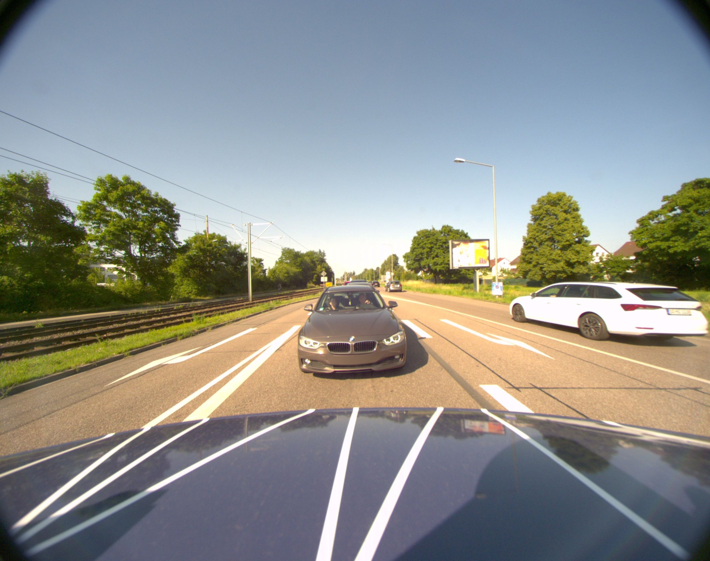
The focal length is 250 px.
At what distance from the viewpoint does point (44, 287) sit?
16290mm

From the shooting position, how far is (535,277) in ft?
128

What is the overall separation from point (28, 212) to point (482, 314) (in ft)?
86.7

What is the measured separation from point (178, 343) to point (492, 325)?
1041 centimetres

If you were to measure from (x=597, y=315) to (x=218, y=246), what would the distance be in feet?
117

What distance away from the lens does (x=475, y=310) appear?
1319 centimetres

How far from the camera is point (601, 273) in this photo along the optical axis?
1464 inches

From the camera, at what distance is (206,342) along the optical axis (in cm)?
784

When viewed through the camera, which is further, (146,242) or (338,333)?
(146,242)

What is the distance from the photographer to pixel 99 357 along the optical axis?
6063 mm

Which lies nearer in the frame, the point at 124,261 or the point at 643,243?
the point at 124,261

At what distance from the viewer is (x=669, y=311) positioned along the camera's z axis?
479 centimetres

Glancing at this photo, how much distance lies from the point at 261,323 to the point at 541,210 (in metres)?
44.8

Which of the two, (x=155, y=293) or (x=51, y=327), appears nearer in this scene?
(x=51, y=327)

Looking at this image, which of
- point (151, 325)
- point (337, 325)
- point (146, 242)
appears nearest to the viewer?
point (337, 325)

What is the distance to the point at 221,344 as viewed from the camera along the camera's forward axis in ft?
24.3

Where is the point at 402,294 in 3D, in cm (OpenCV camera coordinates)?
(528, 128, 2842)

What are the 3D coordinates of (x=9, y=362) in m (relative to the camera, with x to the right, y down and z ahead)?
(-8.50, 1.94, 6.11)

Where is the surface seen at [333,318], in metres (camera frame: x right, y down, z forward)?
(-0.44, 0.69, 4.86)

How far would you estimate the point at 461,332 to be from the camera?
307 inches

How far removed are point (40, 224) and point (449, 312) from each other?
81.7 ft

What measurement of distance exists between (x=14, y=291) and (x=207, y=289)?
56.0ft

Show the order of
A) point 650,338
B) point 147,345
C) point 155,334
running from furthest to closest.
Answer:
point 155,334 → point 147,345 → point 650,338
